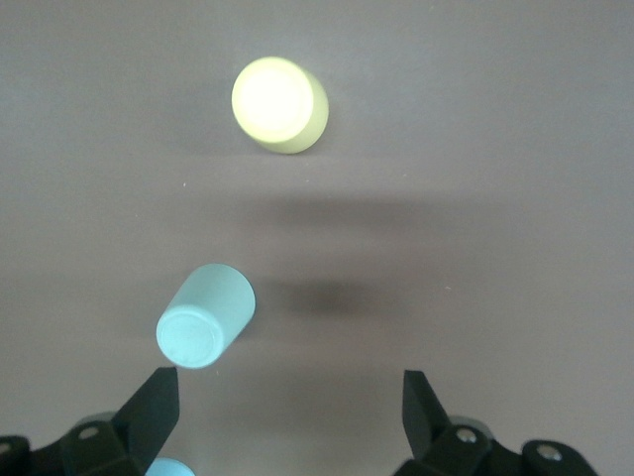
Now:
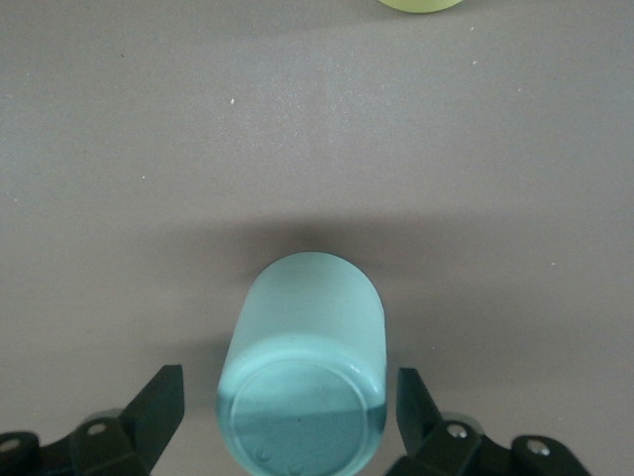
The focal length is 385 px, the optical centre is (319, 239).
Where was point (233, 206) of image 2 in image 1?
[180, 236]
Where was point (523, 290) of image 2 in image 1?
[326, 295]
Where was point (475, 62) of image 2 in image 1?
[306, 180]
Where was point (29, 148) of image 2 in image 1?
[76, 194]
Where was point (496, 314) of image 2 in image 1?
[312, 306]
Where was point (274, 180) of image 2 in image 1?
[202, 226]
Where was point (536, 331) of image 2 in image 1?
[332, 317]
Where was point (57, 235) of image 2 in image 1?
[88, 239]
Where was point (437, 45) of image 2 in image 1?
[287, 170]
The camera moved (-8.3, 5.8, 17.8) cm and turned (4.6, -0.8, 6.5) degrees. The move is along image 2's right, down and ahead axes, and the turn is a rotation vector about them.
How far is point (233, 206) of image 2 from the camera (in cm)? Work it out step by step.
Same point in image 1: (180, 236)
Lens distortion: small
Without the rotation = (180, 236) rotated by (-4.6, 0.8, -6.5) degrees = (188, 282)
Shift in y = 282 - 206 = 76 px
Pixels from centre = 282 - 239 = 43 px
Depth = (focal length × move down - pixels from centre × move ahead) / shift = (385 × 5.8 - 43 × 17.8) / 76 = (2233 - 765.4) / 76 = 1467.6 / 76 = 19.3 cm
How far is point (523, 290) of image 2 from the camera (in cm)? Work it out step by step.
Same point in image 1: (326, 295)
Lens distortion: small
Without the rotation = (326, 295) rotated by (-4.6, 0.8, -6.5) degrees = (340, 325)
Shift in x = 340 - 523 = -183 px
Pixels from centre = 340 - 319 = 21 px
Depth = (focal length × move right - pixels from centre × move ahead) / shift = (385 × (-8.3) - 21 × 17.8) / (-183) = (-3195.5 - 373.8) / (-183) = -3569.3 / (-183) = 19.5 cm
